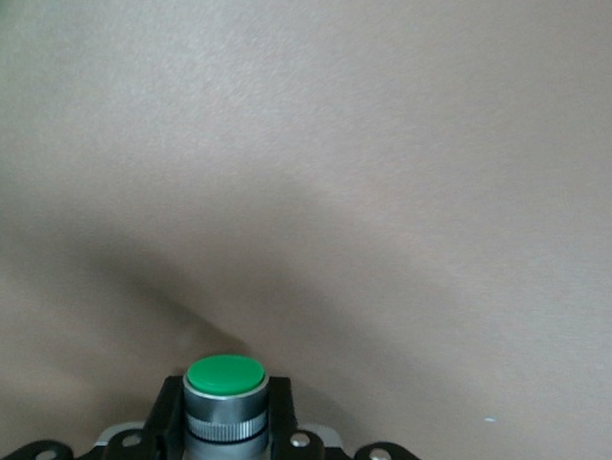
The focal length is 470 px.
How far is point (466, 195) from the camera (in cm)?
16.4
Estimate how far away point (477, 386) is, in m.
0.175
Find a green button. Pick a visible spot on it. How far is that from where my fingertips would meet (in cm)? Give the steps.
Where the fingertips would meet: pixel (226, 405), depth: about 16.4 cm
Green button: pixel (221, 375), depth: about 14.6 cm
Forward = object depth - fingertip depth = 14.6 - 16.4 = -1.8 cm
Right of the fingertips: about 0.0 cm
Down from the fingertips: about -1.7 cm
Total distance = sqrt(forward^2 + right^2 + down^2) = sqrt((-1.8)^2 + 0.0^2 + (-1.7)^2) = 2.5 cm
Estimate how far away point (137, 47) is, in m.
0.150
